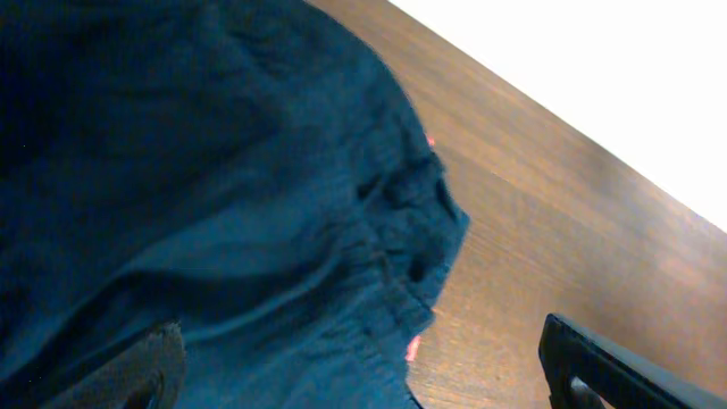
closer to camera: pixel (584, 340) or the clothes near (205, 205)? Answer: pixel (584, 340)
closer to camera: pixel (250, 22) or pixel (458, 326)? Answer: pixel (250, 22)
closer to camera: pixel (379, 103) or pixel (197, 144)? Answer: pixel (197, 144)
What distance is pixel (365, 93) from the camera at? Answer: 22.4cm
In this picture, how far from the camera is pixel (416, 258)? Answer: 23.5cm
